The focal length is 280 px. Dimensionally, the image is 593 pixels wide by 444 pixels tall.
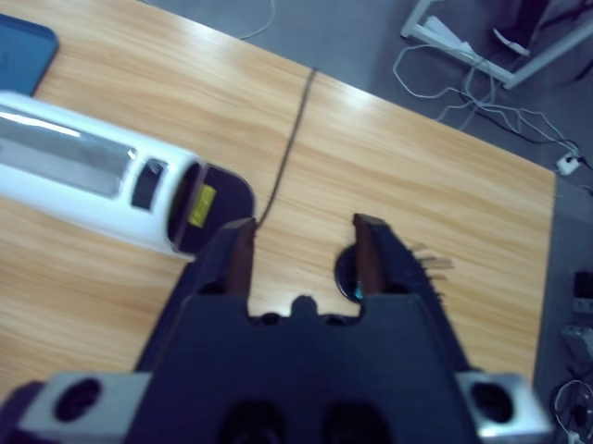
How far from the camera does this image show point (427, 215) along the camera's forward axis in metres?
0.545

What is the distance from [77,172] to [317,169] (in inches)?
14.28

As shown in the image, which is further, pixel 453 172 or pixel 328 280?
pixel 453 172

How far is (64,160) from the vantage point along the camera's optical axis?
0.236m

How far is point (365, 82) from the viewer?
1.454 metres

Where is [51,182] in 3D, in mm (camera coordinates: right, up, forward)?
(-221, 45, 237)

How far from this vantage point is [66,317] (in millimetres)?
402

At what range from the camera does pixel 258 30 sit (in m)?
1.380

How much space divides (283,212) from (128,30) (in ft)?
1.424

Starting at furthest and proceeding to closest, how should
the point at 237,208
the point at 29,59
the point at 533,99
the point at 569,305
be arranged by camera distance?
the point at 533,99
the point at 569,305
the point at 29,59
the point at 237,208

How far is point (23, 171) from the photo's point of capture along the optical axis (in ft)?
0.763

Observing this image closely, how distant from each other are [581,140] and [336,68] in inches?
65.77

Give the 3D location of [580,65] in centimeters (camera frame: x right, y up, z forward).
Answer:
(197.1, 120.7, 185.0)

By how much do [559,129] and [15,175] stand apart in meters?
2.450

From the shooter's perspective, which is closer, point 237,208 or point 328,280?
point 237,208

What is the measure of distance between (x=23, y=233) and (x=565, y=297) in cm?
220.3

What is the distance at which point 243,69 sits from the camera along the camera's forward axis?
0.518m

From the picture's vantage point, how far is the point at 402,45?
5.053 ft

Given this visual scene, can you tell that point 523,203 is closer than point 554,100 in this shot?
Yes

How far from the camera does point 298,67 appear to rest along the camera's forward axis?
541 mm

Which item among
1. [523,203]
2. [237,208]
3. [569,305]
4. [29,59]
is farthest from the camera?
[569,305]

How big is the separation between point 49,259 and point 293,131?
445 mm

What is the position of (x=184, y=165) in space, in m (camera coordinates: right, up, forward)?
(-0.112, 0.065, 0.259)
